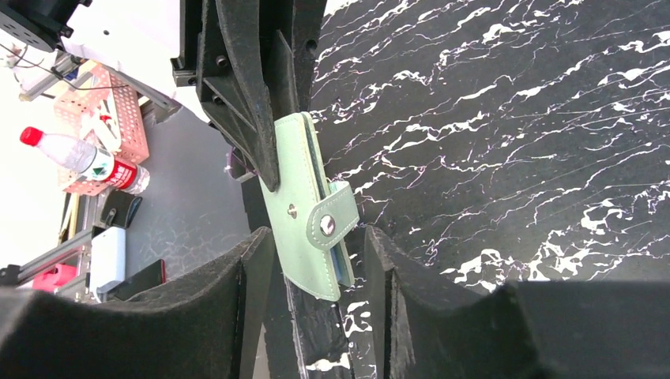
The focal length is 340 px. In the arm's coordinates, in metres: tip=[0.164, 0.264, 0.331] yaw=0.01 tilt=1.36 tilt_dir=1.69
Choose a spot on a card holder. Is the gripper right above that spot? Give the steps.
Card holder: at (313, 209)
Going straight down, the gripper lands at: (442, 314)
Error right in the image ≈ -0.013 m
Error up in the image ≈ 0.021 m
Image right, in the arm's axes = (cos(yaw), sin(yaw)) = (cos(0.01), sin(0.01)) = (1.000, 0.010)
Image up, in the arm's axes = (-sin(yaw), cos(yaw)) = (-0.010, 1.000)
Move = error right × image right + error up × image up = -0.013 × (1.000, 0.010) + 0.021 × (-0.010, 1.000) = (-0.013, 0.021) m
Target = tip + move = (0.164, 0.264) + (-0.013, 0.021) = (0.151, 0.285) m
Length of the move = √((-0.013)² + 0.021²) = 0.025 m
Lined up (within 0.02 m)? 0.025 ≥ 0.02, so no
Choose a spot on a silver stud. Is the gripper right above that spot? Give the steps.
Silver stud: at (326, 224)
Going straight down, the gripper lands at: (442, 314)
Error right in the image ≈ -0.010 m
Error up in the image ≈ 0.015 m
Image right, in the arm's axes = (cos(yaw), sin(yaw)) = (cos(0.01), sin(0.01)) = (1.000, 0.010)
Image up, in the arm's axes = (-sin(yaw), cos(yaw)) = (-0.010, 1.000)
Move = error right × image right + error up × image up = -0.010 × (1.000, 0.010) + 0.015 × (-0.010, 1.000) = (-0.010, 0.015) m
Target = tip + move = (0.164, 0.264) + (-0.010, 0.015) = (0.154, 0.279) m
Length of the move = √((-0.010)² + 0.015²) = 0.018 m
Lined up (within 0.02 m)? 0.018 < 0.02, so yes
